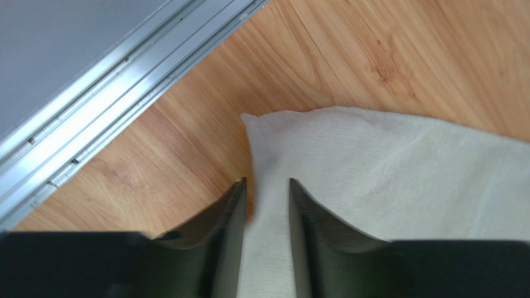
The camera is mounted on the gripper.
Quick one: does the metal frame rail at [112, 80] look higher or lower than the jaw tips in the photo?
Higher.
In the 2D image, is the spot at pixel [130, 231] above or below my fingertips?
Below.
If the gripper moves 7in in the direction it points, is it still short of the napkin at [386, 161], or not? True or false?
False.
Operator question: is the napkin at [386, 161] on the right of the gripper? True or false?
True.
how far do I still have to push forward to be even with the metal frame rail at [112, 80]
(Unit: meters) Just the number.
0.104
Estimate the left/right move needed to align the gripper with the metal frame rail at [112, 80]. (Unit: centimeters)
left: 13.0
